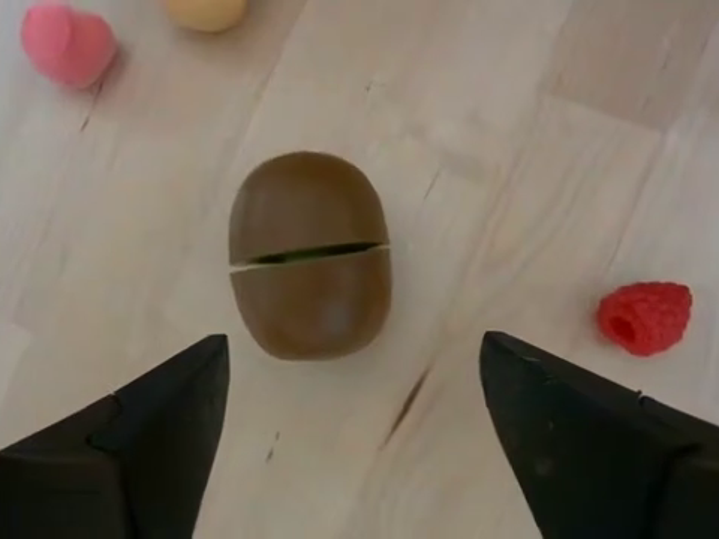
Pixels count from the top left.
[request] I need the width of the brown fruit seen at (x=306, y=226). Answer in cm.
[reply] That'd be about 4.7 cm.
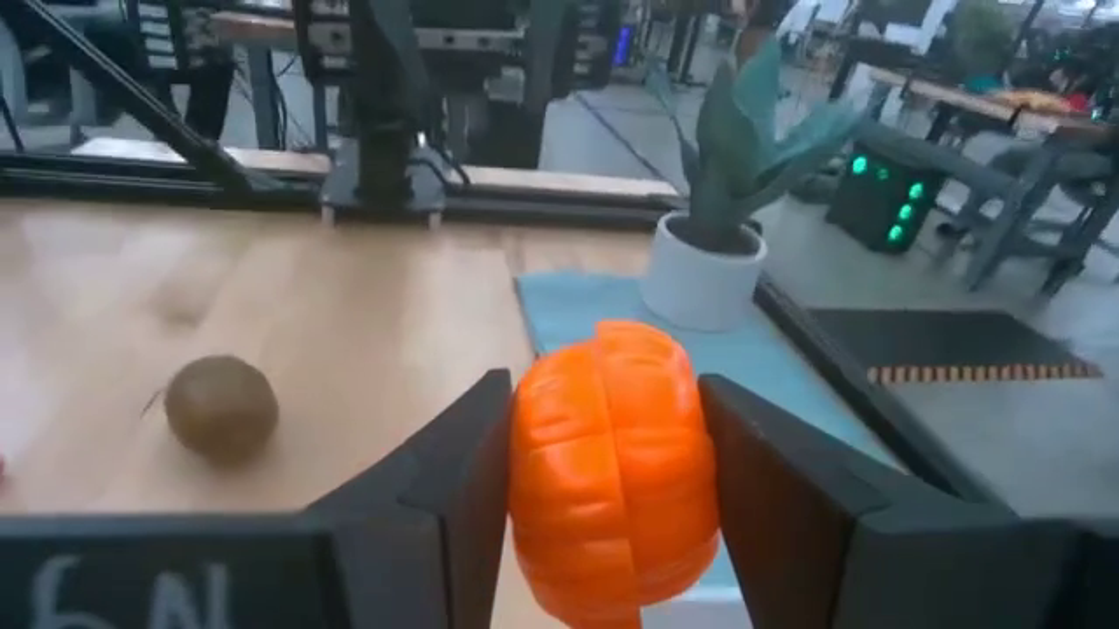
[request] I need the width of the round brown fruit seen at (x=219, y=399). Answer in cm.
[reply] That'd be about 5.8 cm.
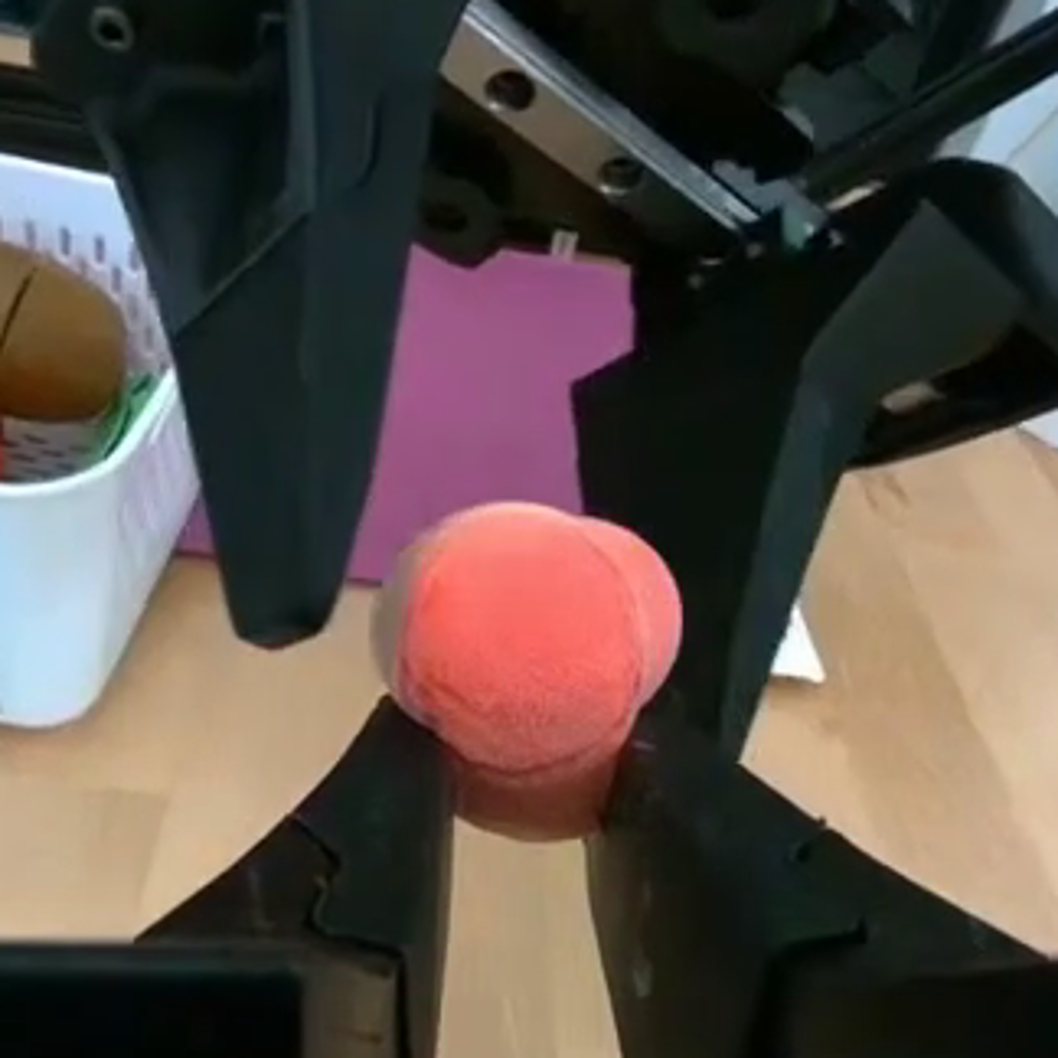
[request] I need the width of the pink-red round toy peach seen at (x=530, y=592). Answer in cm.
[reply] That'd be about 2.5 cm.
